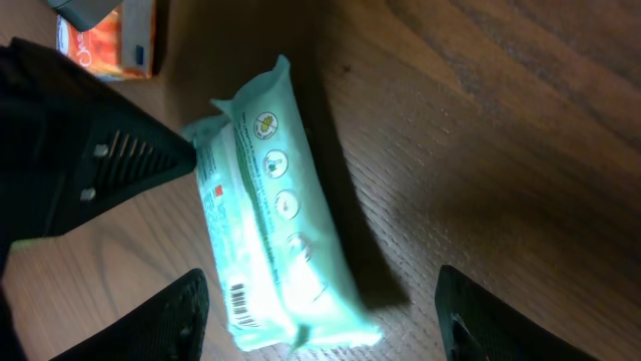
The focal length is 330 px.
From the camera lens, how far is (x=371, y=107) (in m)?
0.151

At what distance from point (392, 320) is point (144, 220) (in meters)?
0.174

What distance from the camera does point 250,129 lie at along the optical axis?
0.154 meters

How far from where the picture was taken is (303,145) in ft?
0.486

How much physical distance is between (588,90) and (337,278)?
117 millimetres

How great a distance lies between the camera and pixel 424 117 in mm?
140

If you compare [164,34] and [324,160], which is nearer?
[324,160]

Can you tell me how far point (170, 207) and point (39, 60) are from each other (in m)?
0.112

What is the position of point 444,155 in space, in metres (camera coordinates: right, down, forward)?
(0.053, -0.010, 0.136)

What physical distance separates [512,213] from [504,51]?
0.208ft

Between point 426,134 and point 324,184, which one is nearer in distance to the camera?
point 426,134

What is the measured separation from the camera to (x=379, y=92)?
0.490 ft

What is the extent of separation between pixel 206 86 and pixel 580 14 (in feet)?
0.596

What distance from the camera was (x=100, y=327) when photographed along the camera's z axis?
0.244m

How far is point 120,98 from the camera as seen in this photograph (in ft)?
0.474

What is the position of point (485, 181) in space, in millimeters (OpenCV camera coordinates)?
(67, 1, 130)

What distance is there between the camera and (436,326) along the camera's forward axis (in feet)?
0.450

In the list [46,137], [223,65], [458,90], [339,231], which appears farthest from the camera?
[223,65]

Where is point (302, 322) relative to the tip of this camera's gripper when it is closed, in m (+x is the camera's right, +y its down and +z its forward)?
(-0.006, 0.028, 0.048)

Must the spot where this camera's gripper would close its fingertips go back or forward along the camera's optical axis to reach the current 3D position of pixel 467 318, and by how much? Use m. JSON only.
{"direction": "back", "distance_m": 0.017}

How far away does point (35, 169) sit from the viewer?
0.110 meters

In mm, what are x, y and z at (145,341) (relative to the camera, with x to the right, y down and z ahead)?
(-39, 36, 72)

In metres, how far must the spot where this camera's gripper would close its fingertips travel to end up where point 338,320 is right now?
0.050

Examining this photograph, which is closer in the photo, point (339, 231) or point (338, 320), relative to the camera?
point (338, 320)

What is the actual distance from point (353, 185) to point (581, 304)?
97 millimetres

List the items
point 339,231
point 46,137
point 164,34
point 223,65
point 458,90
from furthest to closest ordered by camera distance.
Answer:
1. point 164,34
2. point 223,65
3. point 339,231
4. point 458,90
5. point 46,137

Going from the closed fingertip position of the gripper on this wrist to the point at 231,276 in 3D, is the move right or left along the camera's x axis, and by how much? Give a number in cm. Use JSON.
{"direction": "left", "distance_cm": 4.1}
